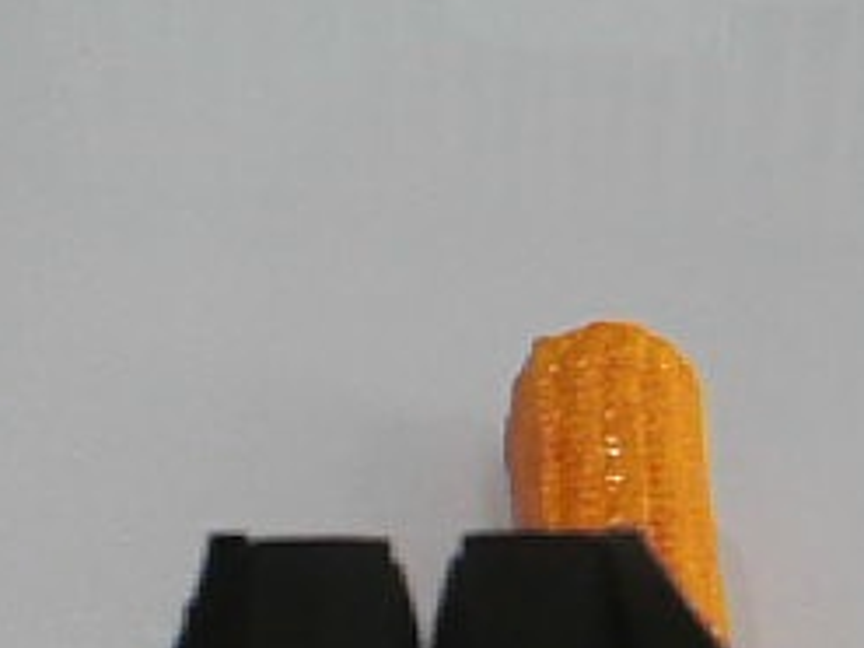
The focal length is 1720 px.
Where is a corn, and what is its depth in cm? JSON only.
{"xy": [624, 460], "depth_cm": 37.3}
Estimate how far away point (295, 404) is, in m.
0.46
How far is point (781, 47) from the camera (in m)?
0.69
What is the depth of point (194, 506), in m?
0.42
